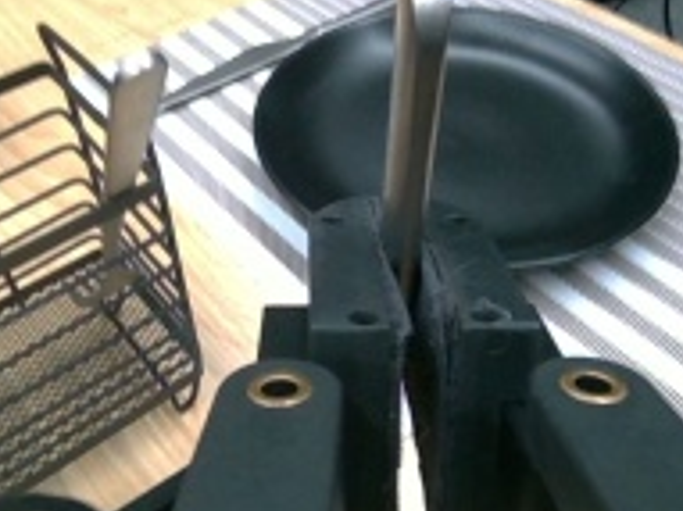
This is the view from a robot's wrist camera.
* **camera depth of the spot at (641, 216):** 0.347 m
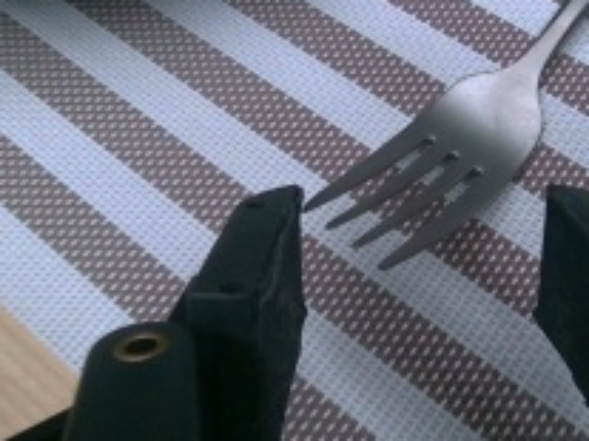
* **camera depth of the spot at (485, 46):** 0.136 m
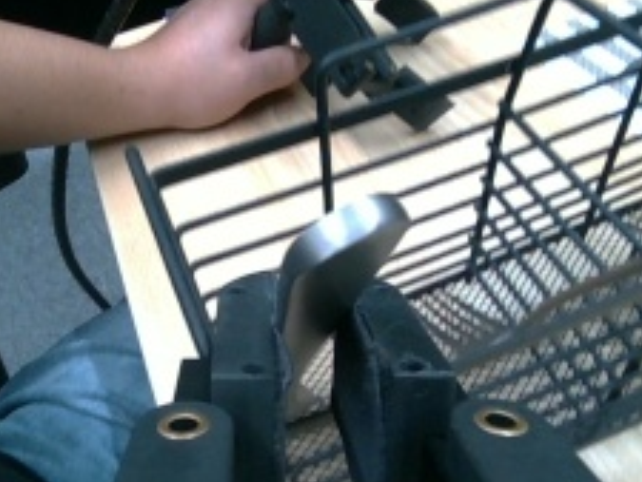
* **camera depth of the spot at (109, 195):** 0.352 m
